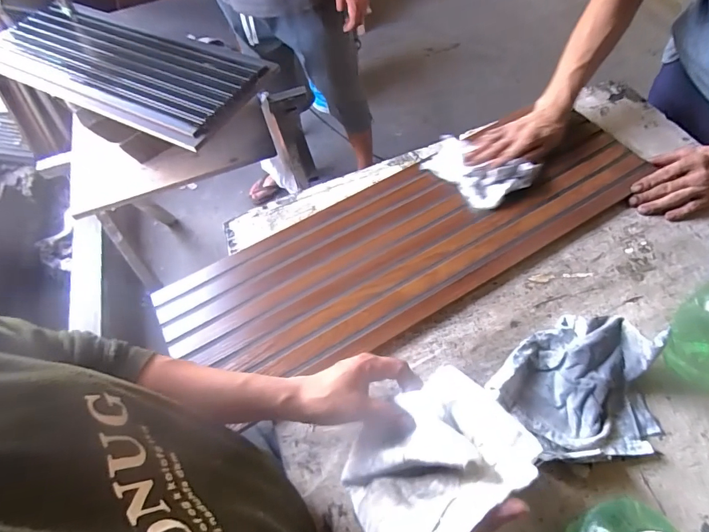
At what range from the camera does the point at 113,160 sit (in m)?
1.268

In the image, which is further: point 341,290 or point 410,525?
point 341,290

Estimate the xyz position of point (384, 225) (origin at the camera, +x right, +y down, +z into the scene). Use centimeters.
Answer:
(4.9, -6.2, 63.4)

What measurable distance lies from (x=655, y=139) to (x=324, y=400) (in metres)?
0.712

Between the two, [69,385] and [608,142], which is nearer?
[69,385]

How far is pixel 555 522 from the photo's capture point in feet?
1.345

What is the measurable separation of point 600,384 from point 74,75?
1.338 m

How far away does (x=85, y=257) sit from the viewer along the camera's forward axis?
209.9cm

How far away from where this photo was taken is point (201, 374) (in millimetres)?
385

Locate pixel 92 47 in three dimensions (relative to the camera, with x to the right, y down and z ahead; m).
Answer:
(-0.691, -0.581, 1.157)

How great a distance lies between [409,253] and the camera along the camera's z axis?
599 mm

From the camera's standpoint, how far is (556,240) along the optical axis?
0.587m

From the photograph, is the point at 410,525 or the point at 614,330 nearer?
the point at 410,525

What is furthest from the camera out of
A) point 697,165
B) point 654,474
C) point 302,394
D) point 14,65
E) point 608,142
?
point 14,65

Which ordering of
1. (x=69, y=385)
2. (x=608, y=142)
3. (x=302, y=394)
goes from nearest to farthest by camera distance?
1. (x=69, y=385)
2. (x=302, y=394)
3. (x=608, y=142)

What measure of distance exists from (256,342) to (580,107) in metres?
0.705

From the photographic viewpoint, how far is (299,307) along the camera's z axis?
58.3 centimetres

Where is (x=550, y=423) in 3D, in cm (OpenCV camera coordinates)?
(23.0, 18.5, 46.0)

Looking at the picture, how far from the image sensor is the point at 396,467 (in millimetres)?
357

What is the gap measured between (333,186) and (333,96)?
32.13 inches

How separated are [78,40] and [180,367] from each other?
3.890 ft

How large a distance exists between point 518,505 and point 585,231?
0.435 m

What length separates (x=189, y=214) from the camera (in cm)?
186.0
